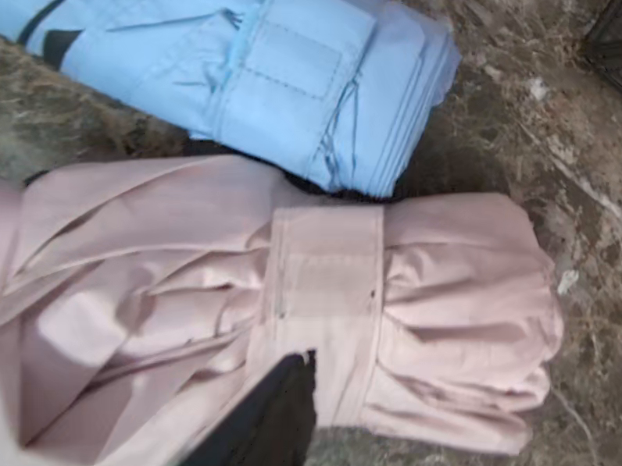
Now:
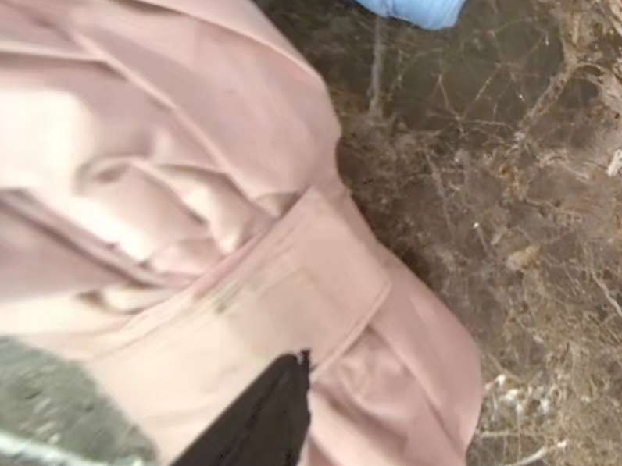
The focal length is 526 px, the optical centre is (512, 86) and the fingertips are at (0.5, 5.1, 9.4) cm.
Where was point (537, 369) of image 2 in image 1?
out of view
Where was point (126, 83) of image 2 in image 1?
[106, 261]
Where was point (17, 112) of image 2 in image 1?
[61, 324]
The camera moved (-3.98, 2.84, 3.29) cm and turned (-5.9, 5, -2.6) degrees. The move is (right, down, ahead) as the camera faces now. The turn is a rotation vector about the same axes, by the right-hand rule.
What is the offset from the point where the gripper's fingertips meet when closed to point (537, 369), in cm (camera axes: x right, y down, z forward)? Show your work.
In image 1: out of view, so can't triangulate
Depth by eye ~ 19.6 cm
Right of the camera ~ 0.9 cm
Down from the camera ~ 9.9 cm
Offset = (right, down, depth) - fingertips = (0.9, 9.9, 19.6) - (0.5, 5.1, 9.4) = (0.4, 4.8, 10.2) cm
Between the fingers? no
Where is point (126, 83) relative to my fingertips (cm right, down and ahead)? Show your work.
In image 1: (106, 261)
Lens distortion: small, but non-square pixels can throw off triangulation
Depth by eye ~ 9.3 cm
Right of the camera = (x - centre x) * depth / focal length = (126 - 512) * 9.3 / 526 = -6.8 cm
Down from the camera = (y - centre y) * depth / focal length = (83 - 86) * 9.3 / 526 = -0.1 cm
Offset = (right, down, depth) - fingertips = (-6.8, -0.1, 9.3) - (0.5, 5.1, 9.4) = (-7.3, -5.2, -0.1) cm
Between the fingers? no
